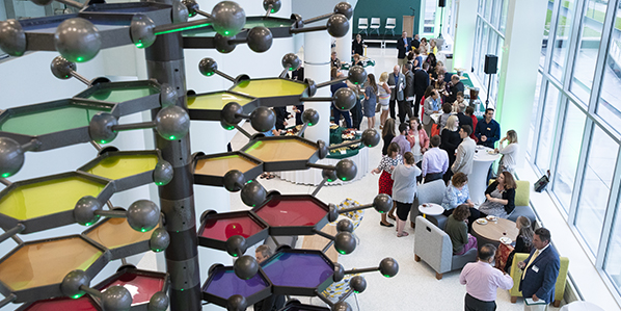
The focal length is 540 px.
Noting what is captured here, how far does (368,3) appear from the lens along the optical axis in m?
26.4

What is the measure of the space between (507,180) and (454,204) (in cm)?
78

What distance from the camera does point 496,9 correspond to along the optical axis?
15394mm

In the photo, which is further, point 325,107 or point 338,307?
point 325,107

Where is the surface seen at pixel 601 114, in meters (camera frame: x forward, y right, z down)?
(7.12, 3.82, -0.53)

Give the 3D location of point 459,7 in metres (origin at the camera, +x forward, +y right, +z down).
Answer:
(18.86, 5.17, -5.12)

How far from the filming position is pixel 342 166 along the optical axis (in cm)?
174

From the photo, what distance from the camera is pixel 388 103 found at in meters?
12.7

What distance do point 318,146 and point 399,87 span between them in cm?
1053

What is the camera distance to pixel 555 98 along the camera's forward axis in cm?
1047

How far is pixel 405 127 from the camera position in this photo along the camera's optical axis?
29.2 ft

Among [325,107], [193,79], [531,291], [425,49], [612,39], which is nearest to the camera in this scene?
[193,79]

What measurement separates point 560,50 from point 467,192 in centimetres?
365

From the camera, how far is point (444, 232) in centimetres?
694

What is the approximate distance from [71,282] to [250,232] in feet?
2.24

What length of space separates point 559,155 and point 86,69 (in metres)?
7.08

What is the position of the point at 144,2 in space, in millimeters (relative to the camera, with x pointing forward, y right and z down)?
(1457, -444, -409)

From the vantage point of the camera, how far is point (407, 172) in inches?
294

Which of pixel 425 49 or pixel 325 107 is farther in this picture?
pixel 425 49

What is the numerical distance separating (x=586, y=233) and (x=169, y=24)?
7.46m

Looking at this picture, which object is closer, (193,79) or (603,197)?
(193,79)

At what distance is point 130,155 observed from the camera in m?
1.69

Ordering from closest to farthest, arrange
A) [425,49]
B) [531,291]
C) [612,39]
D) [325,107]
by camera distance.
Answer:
[531,291], [612,39], [325,107], [425,49]
